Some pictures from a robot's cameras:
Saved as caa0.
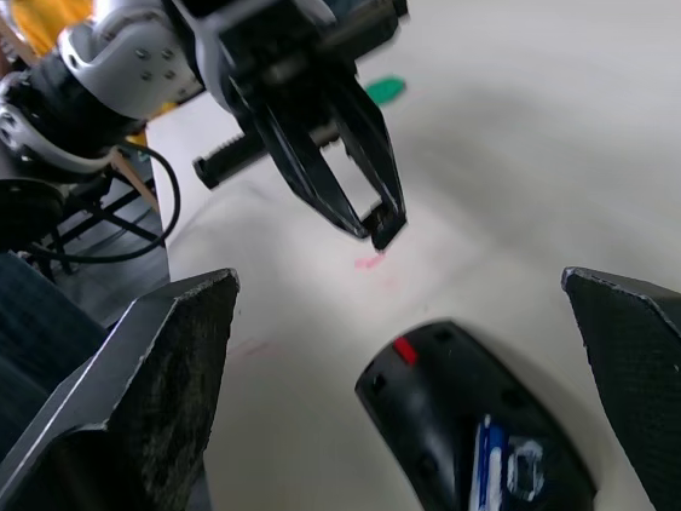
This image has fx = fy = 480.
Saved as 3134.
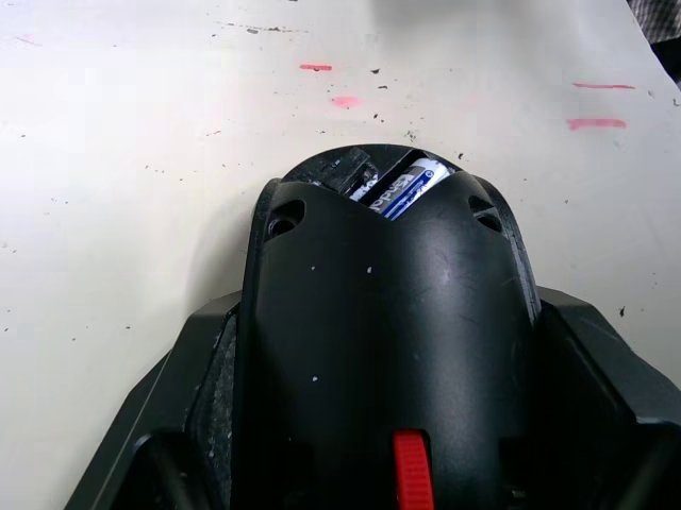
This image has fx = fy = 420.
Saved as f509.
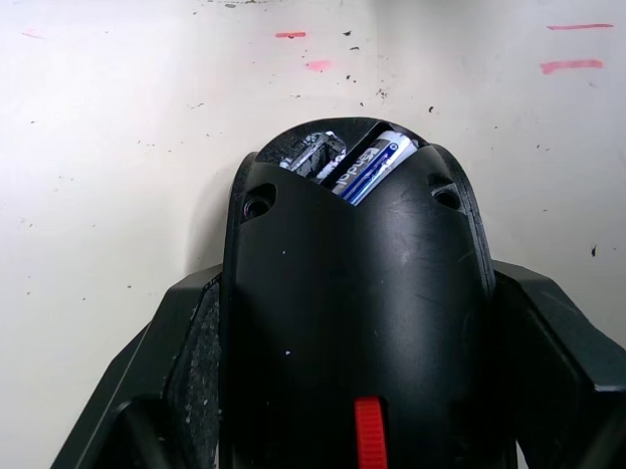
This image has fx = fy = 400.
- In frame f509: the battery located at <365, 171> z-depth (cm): 9
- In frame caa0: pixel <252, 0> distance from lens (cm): 19
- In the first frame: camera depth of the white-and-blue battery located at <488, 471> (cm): 16
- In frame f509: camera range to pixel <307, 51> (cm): 15
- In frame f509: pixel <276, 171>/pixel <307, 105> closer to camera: pixel <276, 171>
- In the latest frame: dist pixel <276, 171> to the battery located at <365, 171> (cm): 2
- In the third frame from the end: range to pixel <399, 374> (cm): 20
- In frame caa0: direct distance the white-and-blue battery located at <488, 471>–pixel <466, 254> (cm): 13
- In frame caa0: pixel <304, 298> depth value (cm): 29
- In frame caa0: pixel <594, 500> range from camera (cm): 16
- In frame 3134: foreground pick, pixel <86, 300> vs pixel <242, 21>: pixel <86, 300>
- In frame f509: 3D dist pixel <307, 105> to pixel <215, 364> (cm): 9
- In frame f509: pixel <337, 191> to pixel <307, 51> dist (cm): 8
